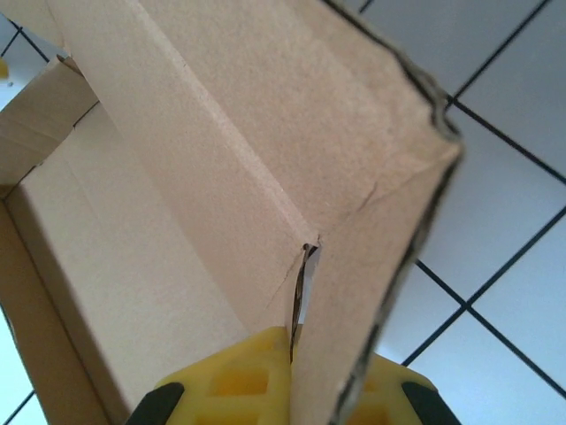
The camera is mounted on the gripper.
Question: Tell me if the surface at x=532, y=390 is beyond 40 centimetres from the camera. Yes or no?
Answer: No

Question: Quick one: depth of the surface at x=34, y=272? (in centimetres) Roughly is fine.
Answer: Around 33 centimetres

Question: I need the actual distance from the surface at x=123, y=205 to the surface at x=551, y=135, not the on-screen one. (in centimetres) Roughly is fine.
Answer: Around 33 centimetres

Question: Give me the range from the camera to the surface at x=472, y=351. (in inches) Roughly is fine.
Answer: Around 9 inches

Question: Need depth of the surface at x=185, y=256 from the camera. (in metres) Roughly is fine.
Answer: Around 0.29 metres

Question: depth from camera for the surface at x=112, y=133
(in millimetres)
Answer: Around 324 millimetres

